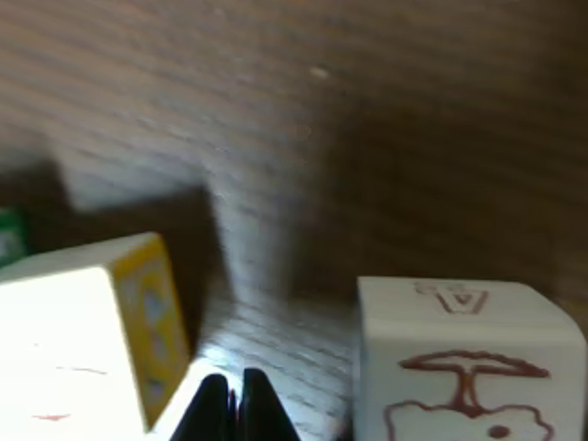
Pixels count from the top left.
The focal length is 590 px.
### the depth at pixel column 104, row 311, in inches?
4

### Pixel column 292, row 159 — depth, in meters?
0.11

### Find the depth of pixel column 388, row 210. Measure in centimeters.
11

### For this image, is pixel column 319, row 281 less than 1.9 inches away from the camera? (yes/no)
No

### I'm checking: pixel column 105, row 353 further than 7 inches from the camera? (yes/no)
No

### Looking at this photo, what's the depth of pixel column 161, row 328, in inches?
4

